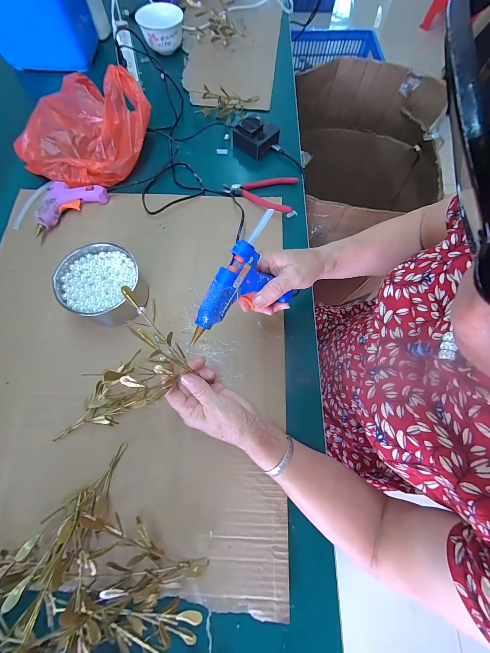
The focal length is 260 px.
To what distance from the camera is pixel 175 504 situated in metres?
0.339

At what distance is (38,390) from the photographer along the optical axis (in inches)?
15.15

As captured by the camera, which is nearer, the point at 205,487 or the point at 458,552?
the point at 458,552

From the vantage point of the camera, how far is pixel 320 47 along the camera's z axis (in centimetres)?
134.6

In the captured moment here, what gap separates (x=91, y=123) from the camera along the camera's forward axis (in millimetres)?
512

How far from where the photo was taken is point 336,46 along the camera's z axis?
1.362 m

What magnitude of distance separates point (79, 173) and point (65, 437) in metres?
0.479

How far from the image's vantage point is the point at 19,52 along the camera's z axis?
25.49 inches

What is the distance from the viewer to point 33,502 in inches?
13.17

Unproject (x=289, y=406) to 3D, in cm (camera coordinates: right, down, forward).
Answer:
(6.7, 12.1, 38.8)

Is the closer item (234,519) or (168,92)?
(234,519)

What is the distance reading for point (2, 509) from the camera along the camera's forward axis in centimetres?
33.2

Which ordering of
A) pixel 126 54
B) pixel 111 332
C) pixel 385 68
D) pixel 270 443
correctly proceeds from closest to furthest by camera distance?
pixel 270 443
pixel 111 332
pixel 126 54
pixel 385 68

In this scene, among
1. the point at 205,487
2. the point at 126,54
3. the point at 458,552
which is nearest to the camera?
the point at 458,552

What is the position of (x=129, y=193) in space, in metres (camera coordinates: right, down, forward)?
(-0.232, -0.266, 0.512)

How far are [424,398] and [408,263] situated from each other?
0.146m

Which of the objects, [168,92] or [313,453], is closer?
[313,453]

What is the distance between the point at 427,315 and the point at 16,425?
0.540m

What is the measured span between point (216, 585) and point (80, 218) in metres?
0.620

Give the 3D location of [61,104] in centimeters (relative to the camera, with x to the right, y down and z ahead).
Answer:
(-36.1, -43.7, 50.2)

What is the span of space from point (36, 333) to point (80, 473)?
23.0 cm

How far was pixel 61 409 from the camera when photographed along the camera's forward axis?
370mm

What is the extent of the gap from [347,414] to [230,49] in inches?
37.75
